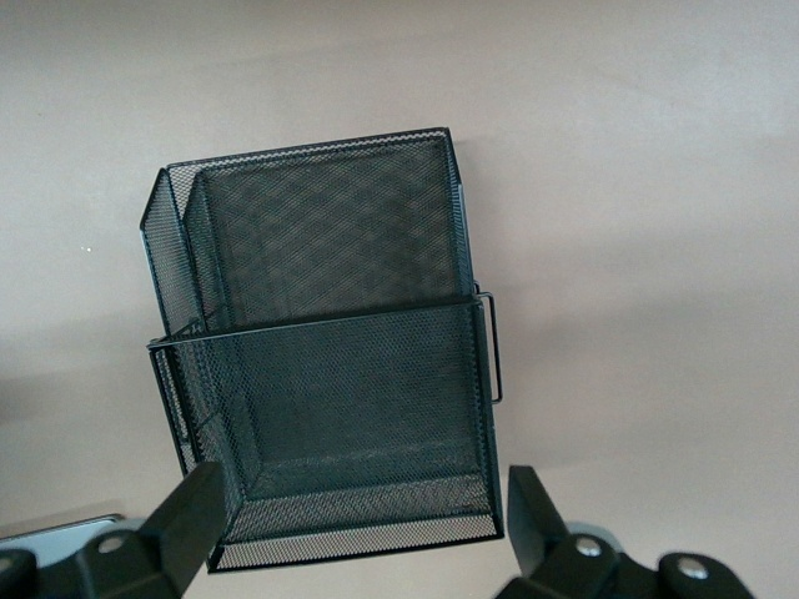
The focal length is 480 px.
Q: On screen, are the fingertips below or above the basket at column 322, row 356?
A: below
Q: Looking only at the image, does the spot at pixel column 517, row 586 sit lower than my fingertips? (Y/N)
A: Y
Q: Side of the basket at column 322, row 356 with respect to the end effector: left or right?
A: left
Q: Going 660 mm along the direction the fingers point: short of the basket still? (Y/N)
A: N
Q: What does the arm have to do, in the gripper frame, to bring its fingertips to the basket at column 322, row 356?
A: left by 71 mm; down by 39 mm; forward by 347 mm
